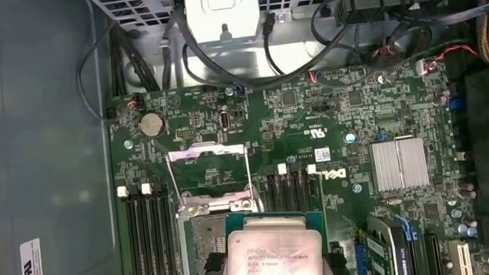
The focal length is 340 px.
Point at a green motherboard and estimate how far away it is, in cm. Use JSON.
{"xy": [365, 156], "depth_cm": 30.0}
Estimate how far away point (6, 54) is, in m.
0.187
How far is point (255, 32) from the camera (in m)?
0.225
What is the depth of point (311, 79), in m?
0.304
